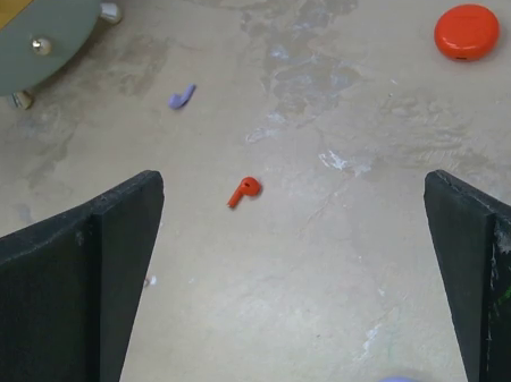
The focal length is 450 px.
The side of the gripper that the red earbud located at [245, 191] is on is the left.
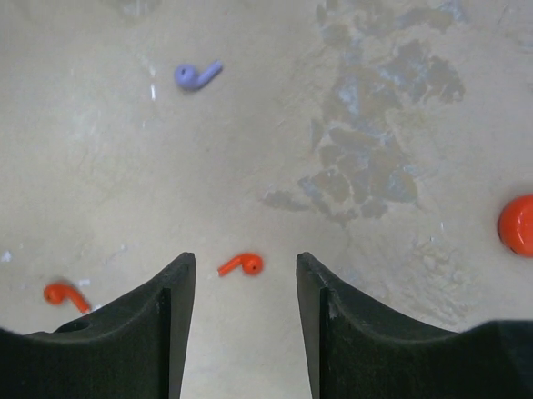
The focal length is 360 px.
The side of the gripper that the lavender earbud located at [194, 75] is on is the left.
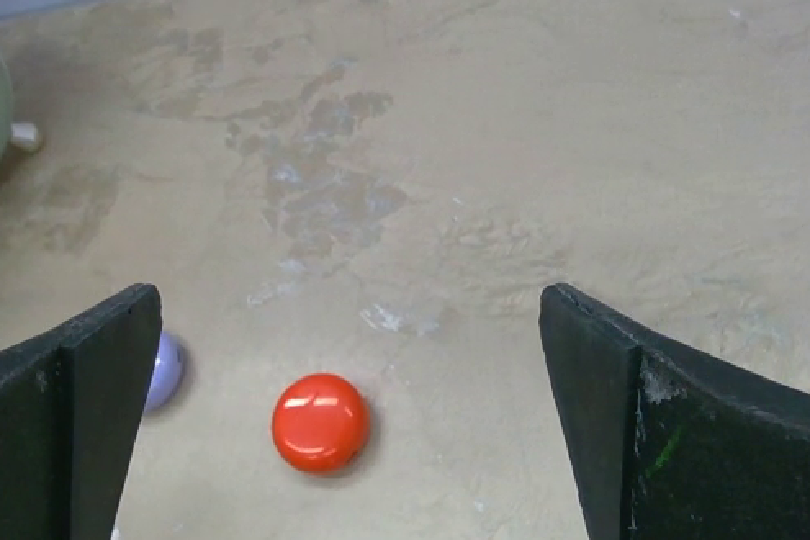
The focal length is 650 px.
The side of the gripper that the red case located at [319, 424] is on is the left.
